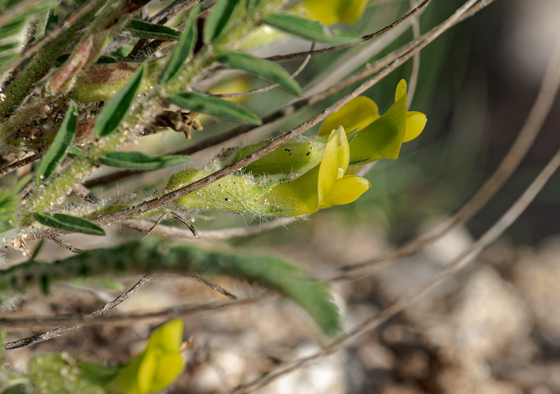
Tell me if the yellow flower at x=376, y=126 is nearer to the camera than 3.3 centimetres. no
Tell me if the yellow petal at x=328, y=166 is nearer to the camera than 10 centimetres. yes
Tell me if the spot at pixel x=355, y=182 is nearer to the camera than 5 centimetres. no
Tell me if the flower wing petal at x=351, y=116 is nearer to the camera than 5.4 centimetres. no
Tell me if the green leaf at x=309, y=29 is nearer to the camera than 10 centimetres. yes
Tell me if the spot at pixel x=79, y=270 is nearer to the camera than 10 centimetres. yes
